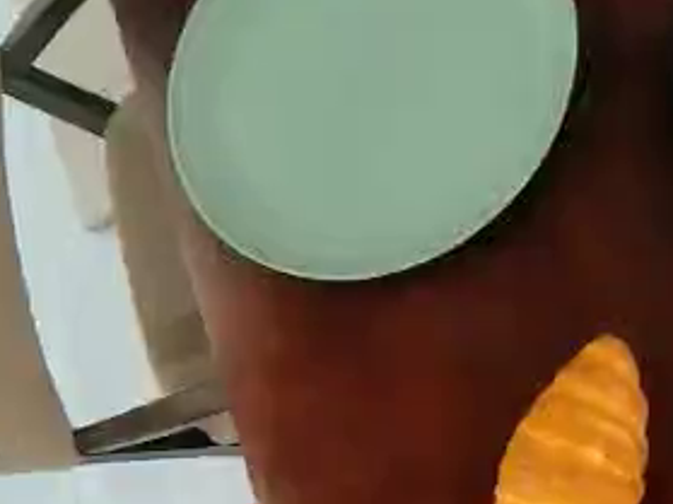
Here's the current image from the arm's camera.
Q: Find out if the green plate at pixel column 372, row 78 is farther than 0.2 meters from the camera
A: yes
Q: Which has the lower depth value, pixel column 553, row 459 or pixel column 124, row 297?
A: I'd say pixel column 553, row 459.
Q: Which one's nearer, the golden croissant at pixel column 572, row 476 or pixel column 334, row 114?
A: The nearer one is the golden croissant at pixel column 572, row 476.
